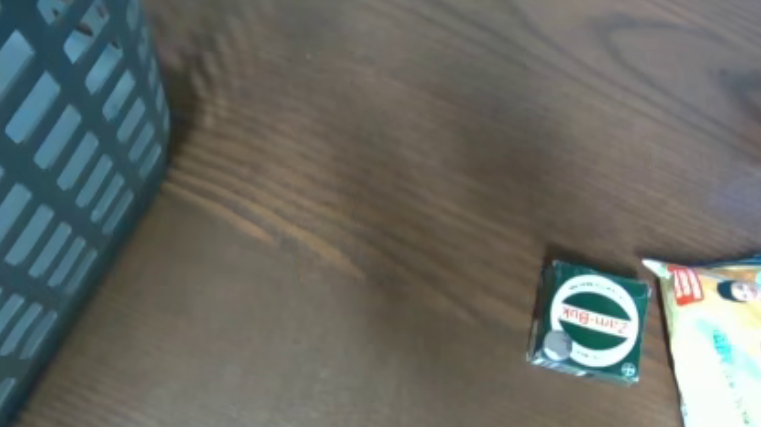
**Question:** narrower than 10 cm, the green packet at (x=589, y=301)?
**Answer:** Yes

